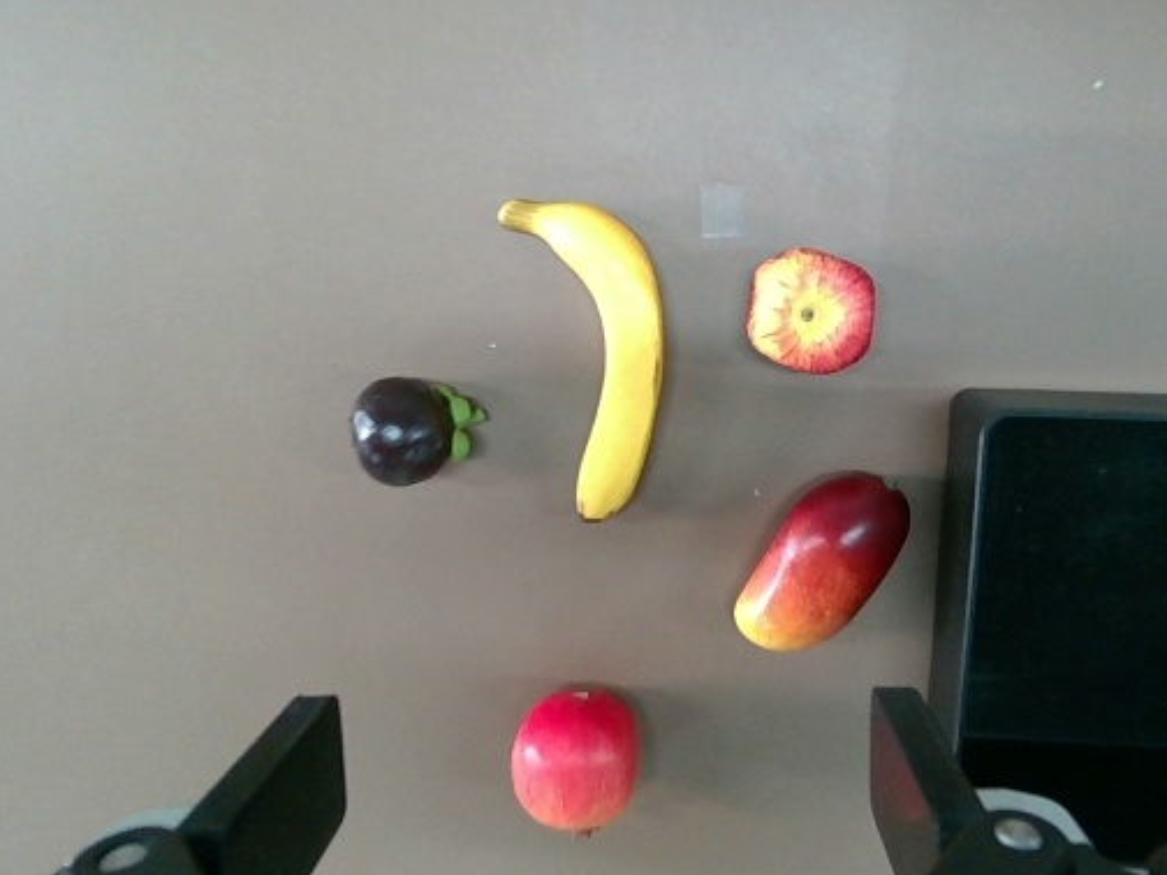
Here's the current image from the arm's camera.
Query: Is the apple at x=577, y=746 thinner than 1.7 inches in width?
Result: No.
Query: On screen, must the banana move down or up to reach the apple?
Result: Down.
